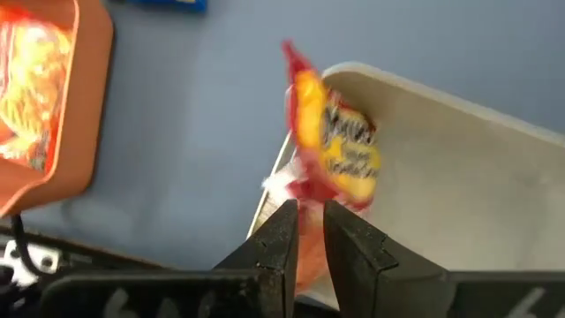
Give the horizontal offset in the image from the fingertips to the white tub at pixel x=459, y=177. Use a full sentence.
Measured sideways from the fingers, the position of the white tub at pixel x=459, y=177 is 0.128 metres to the right.
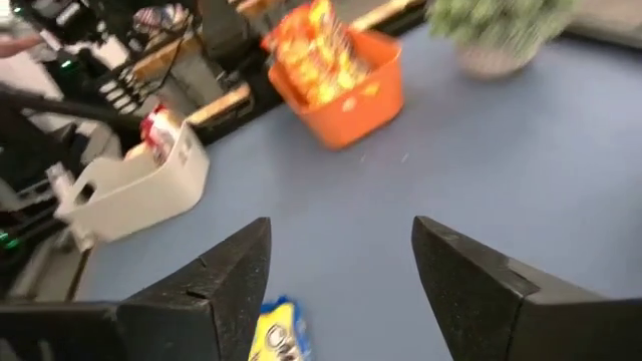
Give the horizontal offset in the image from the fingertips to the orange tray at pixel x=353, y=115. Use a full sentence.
Measured sideways from the fingers, the position of the orange tray at pixel x=353, y=115 is 0.030 metres to the right.
